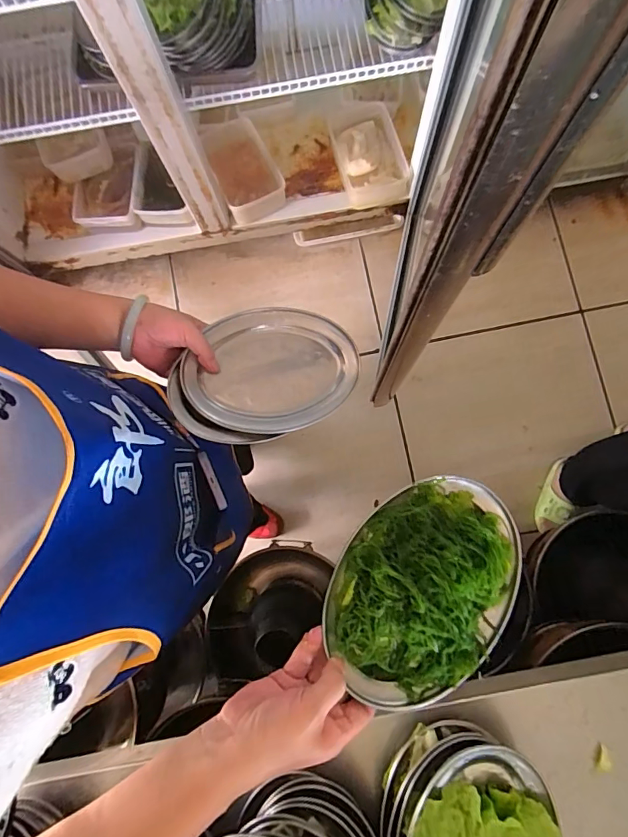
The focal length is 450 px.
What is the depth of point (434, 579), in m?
0.382
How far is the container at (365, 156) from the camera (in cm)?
126.9
